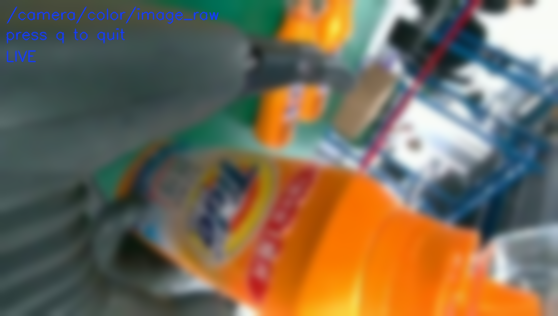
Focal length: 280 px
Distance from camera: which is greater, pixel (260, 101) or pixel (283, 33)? Pixel (260, 101).
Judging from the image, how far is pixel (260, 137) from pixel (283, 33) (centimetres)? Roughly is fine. 22 cm.
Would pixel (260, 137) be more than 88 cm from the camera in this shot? Nope.
